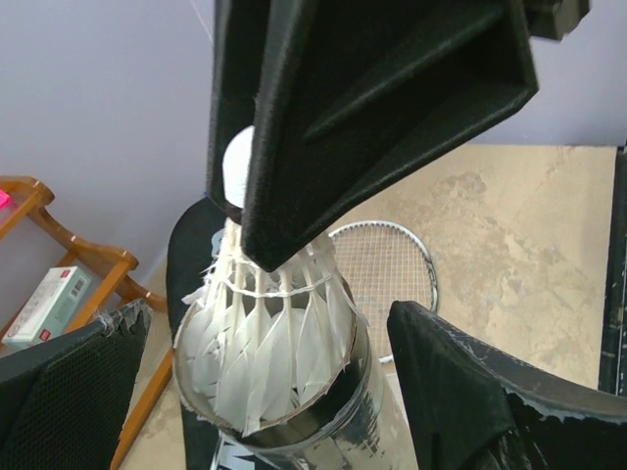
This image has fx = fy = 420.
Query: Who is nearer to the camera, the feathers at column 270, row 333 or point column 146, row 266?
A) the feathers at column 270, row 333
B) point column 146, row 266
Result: A
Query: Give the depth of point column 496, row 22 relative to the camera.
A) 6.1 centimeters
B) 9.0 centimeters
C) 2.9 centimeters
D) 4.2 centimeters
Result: B
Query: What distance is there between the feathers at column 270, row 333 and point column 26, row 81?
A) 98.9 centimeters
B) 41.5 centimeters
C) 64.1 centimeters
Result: C
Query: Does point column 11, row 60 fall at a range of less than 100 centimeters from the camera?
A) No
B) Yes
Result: B
